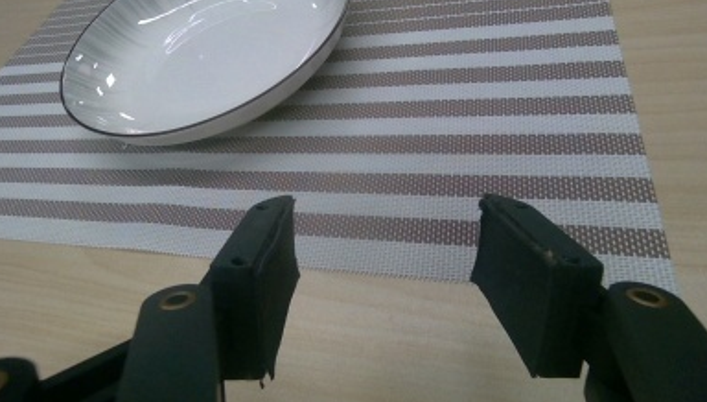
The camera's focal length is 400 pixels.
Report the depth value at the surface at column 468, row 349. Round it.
14 cm
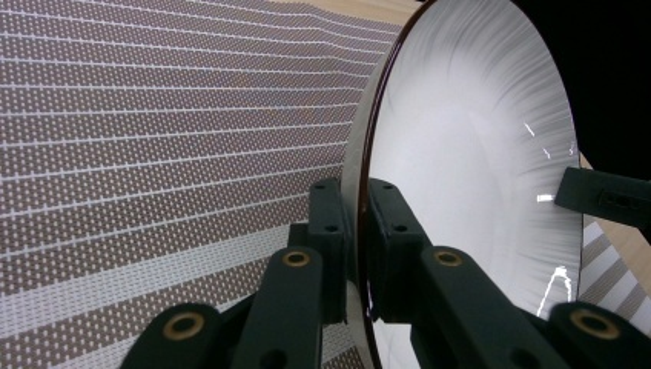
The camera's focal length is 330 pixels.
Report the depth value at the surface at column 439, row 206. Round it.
17 cm
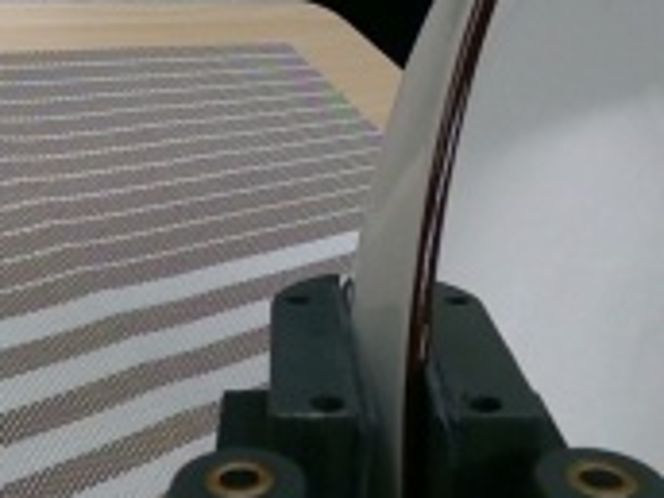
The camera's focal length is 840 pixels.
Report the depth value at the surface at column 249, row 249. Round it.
36 cm
